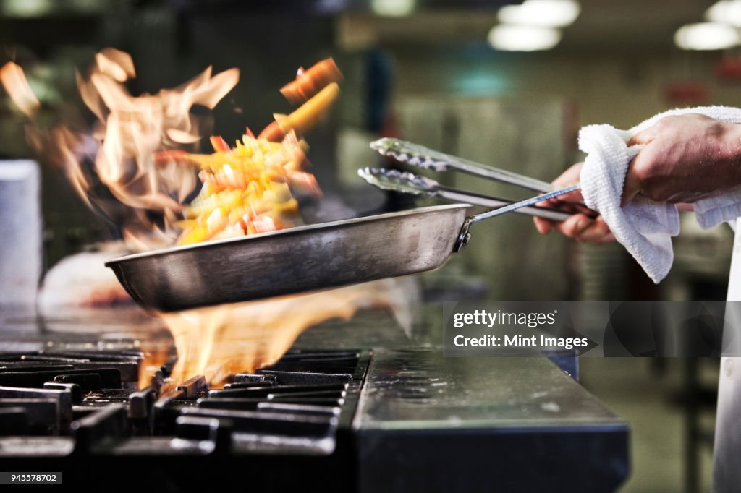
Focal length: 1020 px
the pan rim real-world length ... 10.6 in
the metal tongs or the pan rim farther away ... The metal tongs
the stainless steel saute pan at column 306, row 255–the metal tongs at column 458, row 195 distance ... 6.8 in
